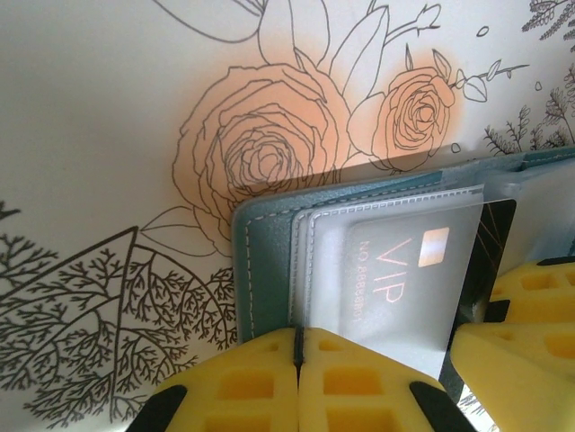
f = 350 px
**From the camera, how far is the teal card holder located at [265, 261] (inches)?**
~3.1 in

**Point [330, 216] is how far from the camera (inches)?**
~3.1 in

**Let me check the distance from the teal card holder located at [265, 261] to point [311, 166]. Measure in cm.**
~2.3 cm

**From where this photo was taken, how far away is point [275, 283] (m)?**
~0.081 m

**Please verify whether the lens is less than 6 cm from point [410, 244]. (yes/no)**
No

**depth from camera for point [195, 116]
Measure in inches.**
~2.4 in

